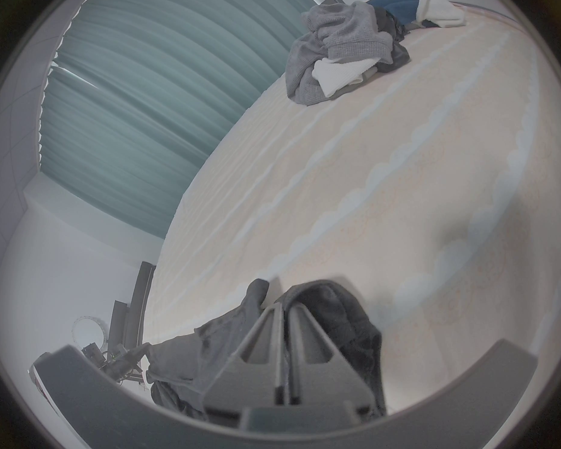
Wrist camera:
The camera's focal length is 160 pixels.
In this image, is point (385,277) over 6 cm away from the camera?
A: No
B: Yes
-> B: Yes
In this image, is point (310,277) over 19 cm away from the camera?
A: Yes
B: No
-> B: No
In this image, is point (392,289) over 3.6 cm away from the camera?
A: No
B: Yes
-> B: Yes
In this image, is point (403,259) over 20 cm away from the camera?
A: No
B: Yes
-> A: No
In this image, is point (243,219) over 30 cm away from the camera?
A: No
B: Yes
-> A: No
